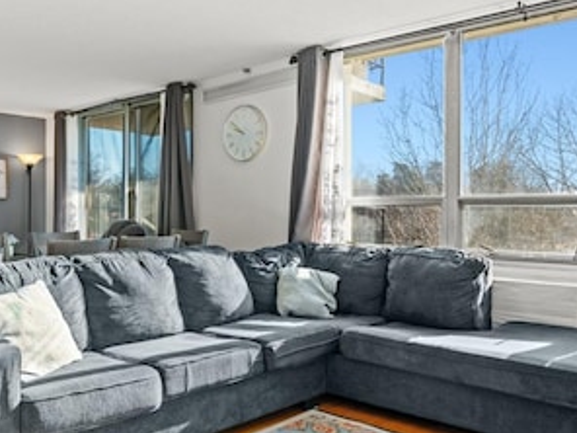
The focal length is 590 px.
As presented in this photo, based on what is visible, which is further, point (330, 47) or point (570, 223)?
point (330, 47)

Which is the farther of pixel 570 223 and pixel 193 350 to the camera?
pixel 570 223

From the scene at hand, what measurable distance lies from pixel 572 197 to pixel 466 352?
1.51m

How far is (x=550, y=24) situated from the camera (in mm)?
4038

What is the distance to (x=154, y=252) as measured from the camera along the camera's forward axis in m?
3.61

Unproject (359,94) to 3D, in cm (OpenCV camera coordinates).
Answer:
(56, -100, 497)

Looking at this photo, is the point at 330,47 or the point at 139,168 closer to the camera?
the point at 330,47

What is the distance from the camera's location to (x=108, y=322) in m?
2.99

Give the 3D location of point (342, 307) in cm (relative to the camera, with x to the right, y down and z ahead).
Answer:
(34, 61, 400)

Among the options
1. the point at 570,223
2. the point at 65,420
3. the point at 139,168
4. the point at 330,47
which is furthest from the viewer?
the point at 139,168

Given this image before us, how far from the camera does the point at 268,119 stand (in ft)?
17.8

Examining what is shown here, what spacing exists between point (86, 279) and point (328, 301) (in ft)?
5.28

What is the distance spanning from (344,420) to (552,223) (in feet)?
6.22

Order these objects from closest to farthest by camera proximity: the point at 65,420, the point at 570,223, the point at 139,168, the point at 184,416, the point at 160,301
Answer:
1. the point at 65,420
2. the point at 184,416
3. the point at 160,301
4. the point at 570,223
5. the point at 139,168

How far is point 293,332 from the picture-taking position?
130 inches

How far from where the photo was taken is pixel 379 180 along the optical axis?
15.8ft

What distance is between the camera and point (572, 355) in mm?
2853

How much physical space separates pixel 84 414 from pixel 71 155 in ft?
19.5

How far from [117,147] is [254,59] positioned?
2621 millimetres

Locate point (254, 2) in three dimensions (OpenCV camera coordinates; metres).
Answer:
(-0.24, -1.39, 3.89)

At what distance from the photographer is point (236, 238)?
224 inches

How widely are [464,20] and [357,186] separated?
4.77 ft

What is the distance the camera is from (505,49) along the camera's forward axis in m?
4.20
